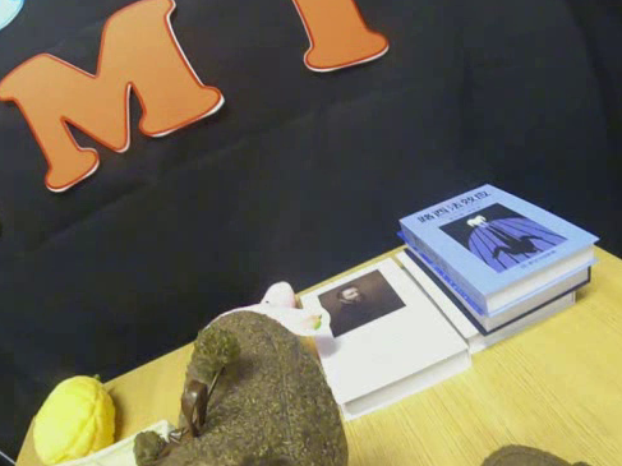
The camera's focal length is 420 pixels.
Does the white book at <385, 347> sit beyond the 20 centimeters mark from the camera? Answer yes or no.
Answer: Yes.
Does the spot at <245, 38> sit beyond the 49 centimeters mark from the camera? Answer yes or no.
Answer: Yes.
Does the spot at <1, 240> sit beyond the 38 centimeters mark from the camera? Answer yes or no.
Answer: Yes.
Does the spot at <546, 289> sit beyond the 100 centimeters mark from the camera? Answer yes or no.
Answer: No.
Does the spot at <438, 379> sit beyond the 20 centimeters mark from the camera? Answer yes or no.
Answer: Yes.
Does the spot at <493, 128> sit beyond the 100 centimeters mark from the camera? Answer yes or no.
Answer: No.
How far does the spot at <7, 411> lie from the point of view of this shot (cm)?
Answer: Around 77.6 centimeters.
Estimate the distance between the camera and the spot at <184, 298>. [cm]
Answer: Around 78.7 centimeters.
